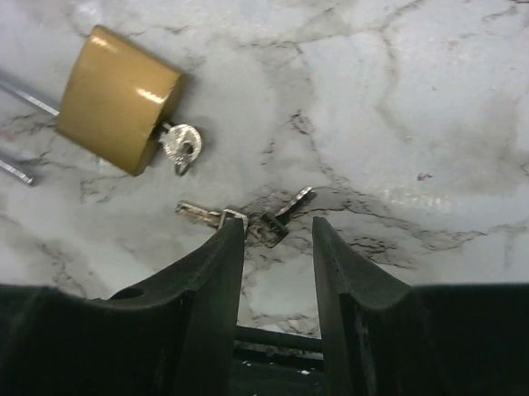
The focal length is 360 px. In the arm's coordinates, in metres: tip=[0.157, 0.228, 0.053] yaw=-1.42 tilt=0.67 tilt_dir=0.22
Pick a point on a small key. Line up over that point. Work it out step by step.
Small key: at (269, 228)
Going straight down, the gripper lands at: (285, 201)
Gap right in the image ≈ -0.009 m
Gap up in the image ≈ -0.015 m
Image right, in the arm's axes = (cos(yaw), sin(yaw)) = (cos(-1.42), sin(-1.42)) = (0.150, -0.989)
Image up, in the arm's axes = (-sin(yaw), cos(yaw)) = (0.989, 0.150)
Move = gap right × image right + gap up × image up = -0.009 × (0.150, -0.989) + (-0.015) × (0.989, 0.150) = (-0.016, 0.007) m
Target = tip + move = (0.157, 0.228) + (-0.016, 0.007) = (0.141, 0.235) m
Length of the move = √((-0.016)² + 0.007²) = 0.017 m
Lined up already (within 0.02 m)? 0.017 < 0.02, so yes
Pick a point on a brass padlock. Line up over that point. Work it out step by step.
Brass padlock: at (122, 96)
Going straight down, the gripper lands at: (285, 201)
Gap right in the image ≈ -0.073 m
Gap up in the image ≈ 0.055 m
Image right, in the arm's axes = (cos(yaw), sin(yaw)) = (cos(-1.42), sin(-1.42)) = (0.150, -0.989)
Image up, in the arm's axes = (-sin(yaw), cos(yaw)) = (0.989, 0.150)
Move = gap right × image right + gap up × image up = -0.073 × (0.150, -0.989) + 0.055 × (0.989, 0.150) = (0.043, 0.080) m
Target = tip + move = (0.157, 0.228) + (0.043, 0.080) = (0.200, 0.308) m
Length of the move = √(0.043² + 0.080²) = 0.091 m
Lined up already (within 0.02 m)? 0.091 ≥ 0.02, so no
